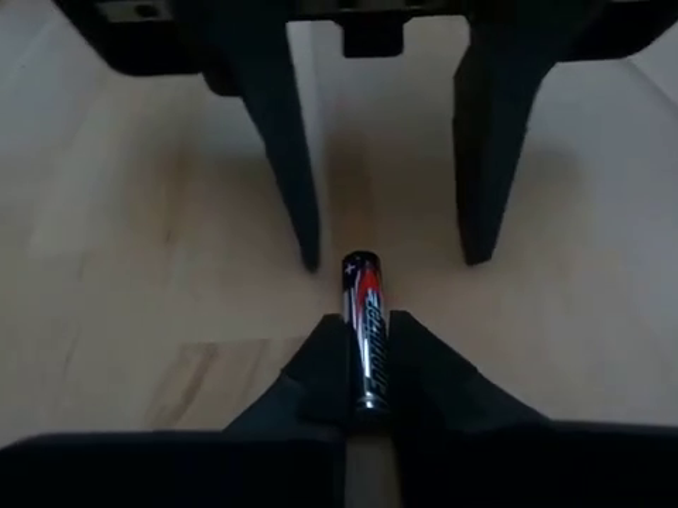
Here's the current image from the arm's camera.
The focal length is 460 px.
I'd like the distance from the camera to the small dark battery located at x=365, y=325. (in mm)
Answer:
101 mm
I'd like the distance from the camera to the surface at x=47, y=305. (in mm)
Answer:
111 mm
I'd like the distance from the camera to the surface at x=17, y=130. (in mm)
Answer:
157 mm
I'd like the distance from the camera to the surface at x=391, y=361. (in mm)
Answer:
86 mm
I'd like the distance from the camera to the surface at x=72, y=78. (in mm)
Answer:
179 mm
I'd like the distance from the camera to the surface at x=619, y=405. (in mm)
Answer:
97 mm
